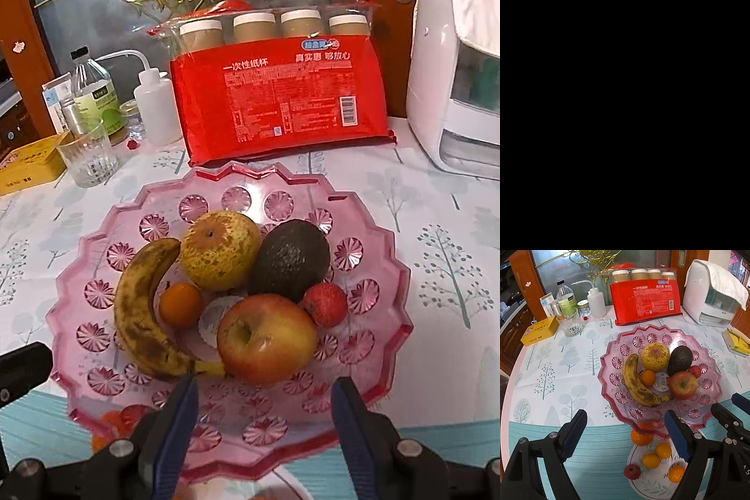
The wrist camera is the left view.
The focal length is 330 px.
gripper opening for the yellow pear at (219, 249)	6.2 cm
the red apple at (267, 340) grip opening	6.8 cm
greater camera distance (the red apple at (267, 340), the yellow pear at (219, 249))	the yellow pear
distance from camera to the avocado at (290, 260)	24.3 cm
